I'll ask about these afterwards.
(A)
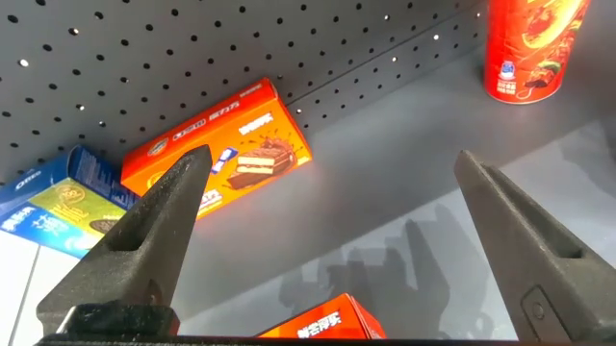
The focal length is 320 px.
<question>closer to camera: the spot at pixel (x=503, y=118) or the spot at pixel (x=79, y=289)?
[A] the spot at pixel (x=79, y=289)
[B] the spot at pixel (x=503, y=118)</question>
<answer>[A]</answer>
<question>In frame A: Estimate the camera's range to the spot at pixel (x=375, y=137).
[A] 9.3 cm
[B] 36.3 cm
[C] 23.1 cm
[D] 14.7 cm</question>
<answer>[B]</answer>
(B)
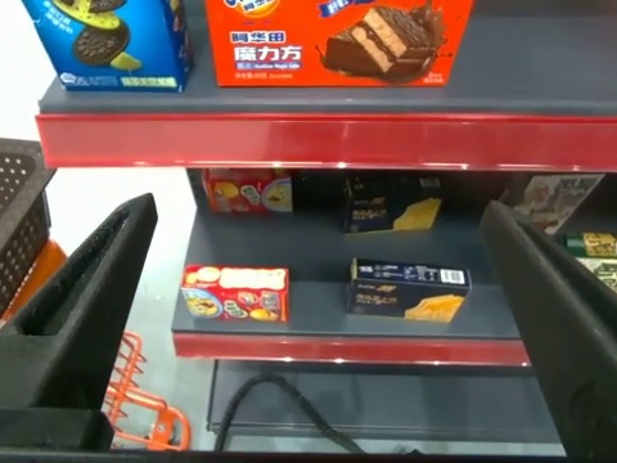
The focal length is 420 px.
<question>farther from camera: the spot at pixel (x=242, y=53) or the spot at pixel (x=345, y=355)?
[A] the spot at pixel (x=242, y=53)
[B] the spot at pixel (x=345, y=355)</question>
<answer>[B]</answer>
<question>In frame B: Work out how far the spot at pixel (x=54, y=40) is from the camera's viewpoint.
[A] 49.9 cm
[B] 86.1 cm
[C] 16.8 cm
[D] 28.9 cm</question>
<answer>[D]</answer>
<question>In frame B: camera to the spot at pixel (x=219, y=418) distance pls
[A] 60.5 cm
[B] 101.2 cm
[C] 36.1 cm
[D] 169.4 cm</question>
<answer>[B]</answer>
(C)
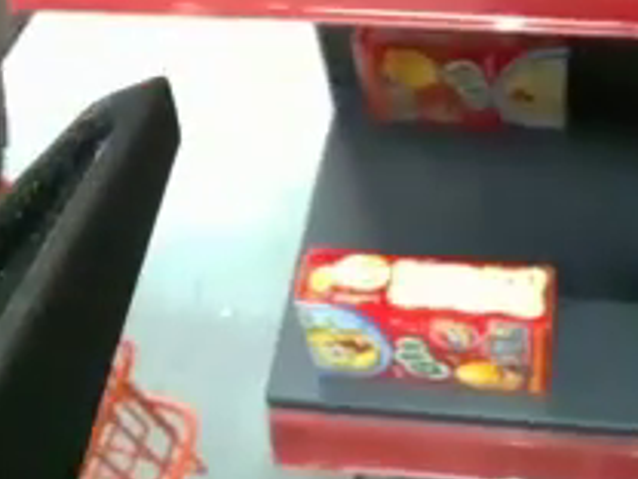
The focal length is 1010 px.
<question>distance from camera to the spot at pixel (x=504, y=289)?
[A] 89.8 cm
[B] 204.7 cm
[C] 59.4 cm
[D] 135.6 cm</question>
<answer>[C]</answer>
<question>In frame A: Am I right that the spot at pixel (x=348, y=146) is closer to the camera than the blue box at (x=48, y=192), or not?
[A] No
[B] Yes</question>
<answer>[A]</answer>
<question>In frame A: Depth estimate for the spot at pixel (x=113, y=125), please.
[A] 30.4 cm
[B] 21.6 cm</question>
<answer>[A]</answer>
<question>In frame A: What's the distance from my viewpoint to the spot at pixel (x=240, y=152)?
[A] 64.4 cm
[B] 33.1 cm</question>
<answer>[B]</answer>
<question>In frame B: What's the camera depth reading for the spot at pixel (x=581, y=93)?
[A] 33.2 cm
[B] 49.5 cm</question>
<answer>[A]</answer>
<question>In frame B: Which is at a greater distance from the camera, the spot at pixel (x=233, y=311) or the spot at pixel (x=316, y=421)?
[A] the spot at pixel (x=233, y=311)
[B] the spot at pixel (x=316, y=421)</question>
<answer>[B]</answer>
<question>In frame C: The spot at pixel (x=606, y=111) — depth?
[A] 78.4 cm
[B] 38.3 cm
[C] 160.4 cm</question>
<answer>[A]</answer>
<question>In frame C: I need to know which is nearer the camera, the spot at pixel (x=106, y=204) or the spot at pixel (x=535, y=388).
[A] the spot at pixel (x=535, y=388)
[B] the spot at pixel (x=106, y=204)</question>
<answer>[B]</answer>
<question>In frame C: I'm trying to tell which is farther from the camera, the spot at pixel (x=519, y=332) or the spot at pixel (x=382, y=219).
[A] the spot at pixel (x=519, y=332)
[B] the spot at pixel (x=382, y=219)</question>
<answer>[B]</answer>
